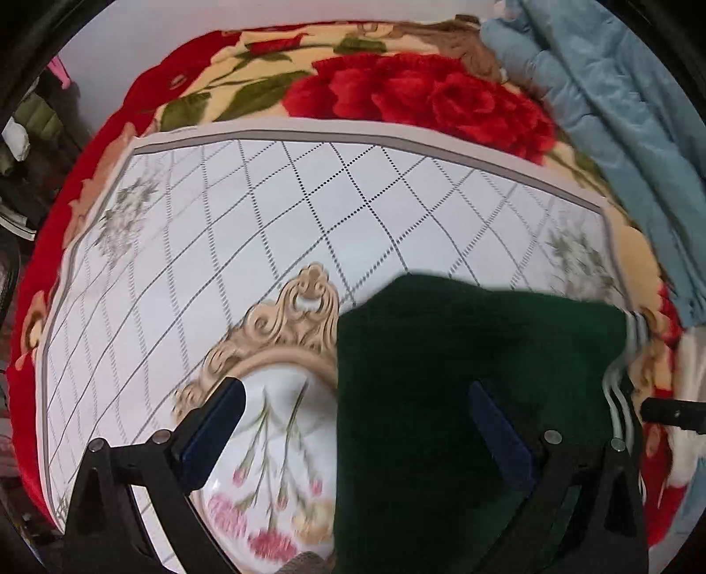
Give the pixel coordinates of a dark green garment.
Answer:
[468, 379]

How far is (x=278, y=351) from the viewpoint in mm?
232

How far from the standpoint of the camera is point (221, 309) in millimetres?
241

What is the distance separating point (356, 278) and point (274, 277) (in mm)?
79

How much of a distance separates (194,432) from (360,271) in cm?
21.1

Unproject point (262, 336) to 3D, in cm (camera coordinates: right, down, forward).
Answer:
(-8.7, 3.5, 23.5)

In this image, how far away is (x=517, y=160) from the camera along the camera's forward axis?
0.32m

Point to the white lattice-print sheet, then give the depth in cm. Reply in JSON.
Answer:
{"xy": [272, 229], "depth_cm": 26.8}

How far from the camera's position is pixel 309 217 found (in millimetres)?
273

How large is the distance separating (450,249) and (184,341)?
11.62 inches

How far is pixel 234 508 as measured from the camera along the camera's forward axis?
0.18 metres

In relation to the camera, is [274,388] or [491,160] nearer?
[274,388]

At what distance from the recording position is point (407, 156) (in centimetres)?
30.9

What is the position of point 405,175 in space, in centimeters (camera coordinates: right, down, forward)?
(5.9, -14.9, 29.9)

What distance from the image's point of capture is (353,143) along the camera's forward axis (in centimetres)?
31.2

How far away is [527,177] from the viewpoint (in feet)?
1.02

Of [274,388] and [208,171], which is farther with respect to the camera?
[208,171]

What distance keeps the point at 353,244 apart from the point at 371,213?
0.146 feet
